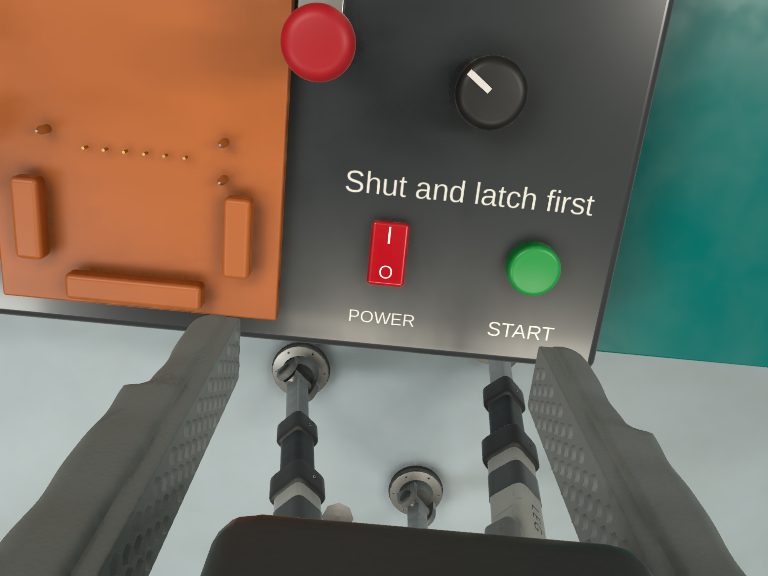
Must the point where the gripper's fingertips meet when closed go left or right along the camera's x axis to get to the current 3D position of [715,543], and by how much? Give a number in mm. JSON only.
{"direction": "right", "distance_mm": 48}

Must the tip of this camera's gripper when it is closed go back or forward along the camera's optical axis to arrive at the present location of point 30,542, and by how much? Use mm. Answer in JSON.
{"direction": "back", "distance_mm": 81}

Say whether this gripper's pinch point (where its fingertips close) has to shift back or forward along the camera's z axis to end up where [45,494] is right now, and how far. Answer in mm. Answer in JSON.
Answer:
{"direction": "back", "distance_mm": 71}

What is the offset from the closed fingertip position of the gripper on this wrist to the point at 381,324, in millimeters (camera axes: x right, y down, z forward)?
(-2, -4, 100)

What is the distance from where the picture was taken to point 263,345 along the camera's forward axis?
45.13 inches

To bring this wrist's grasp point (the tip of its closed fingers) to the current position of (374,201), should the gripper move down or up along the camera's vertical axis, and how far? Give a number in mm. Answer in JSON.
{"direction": "up", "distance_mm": 50}

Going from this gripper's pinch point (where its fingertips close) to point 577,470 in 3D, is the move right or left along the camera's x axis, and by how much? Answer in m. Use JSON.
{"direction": "right", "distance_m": 0.036}

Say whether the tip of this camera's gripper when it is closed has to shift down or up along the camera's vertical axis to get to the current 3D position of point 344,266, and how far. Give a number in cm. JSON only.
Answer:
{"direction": "up", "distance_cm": 2.6}

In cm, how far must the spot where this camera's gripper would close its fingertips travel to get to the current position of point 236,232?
9.8

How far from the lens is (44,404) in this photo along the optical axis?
3.893ft

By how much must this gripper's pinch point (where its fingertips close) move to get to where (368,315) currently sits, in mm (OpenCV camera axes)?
(-7, -8, 99)

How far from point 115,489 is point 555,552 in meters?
0.073

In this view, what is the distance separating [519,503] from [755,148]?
1.673 feet

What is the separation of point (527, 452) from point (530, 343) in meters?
0.575

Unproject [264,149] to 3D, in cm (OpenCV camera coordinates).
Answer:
(-4.2, -4.9, 23.9)

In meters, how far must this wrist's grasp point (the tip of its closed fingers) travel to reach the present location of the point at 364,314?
0.099

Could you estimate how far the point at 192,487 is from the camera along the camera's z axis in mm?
1241

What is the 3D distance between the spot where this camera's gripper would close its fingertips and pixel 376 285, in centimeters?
9.7

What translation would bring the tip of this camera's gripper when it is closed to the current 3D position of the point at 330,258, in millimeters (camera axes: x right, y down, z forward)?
(-21, -30, 91)

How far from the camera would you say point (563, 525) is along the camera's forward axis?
126.3 centimetres
